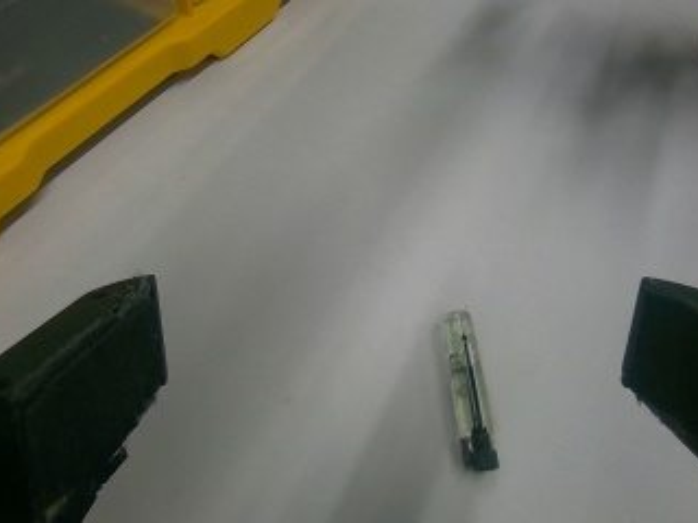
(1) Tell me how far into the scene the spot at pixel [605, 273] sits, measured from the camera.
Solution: 0.196 m.
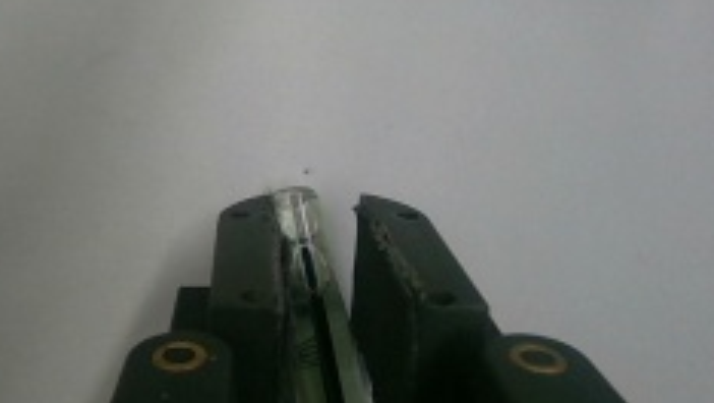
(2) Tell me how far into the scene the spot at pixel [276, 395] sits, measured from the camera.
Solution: 0.077 m.
